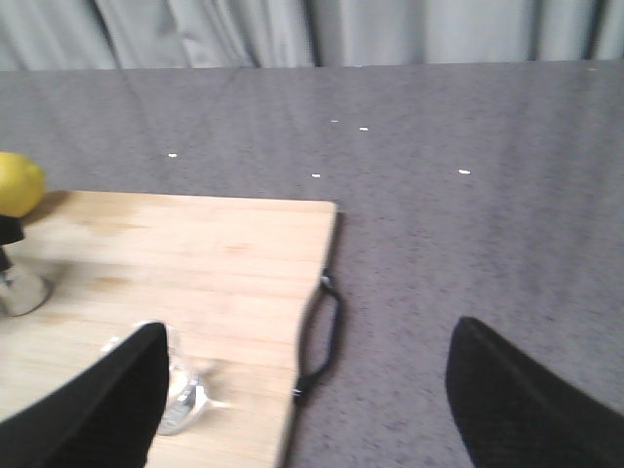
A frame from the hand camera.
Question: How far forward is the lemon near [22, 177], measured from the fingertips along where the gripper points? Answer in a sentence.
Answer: The along-axis distance from the fingertips to the lemon near [22, 177] works out to 13.7 in.

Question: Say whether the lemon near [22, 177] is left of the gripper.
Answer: Yes.

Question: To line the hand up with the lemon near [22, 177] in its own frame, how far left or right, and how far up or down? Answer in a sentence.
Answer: To line the gripper up with the lemon near [22, 177] in its own frame, it should move 10.8 in to the left and 1.9 in down.

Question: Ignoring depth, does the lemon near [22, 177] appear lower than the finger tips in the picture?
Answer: No.

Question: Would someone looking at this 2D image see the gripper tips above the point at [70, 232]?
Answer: No.

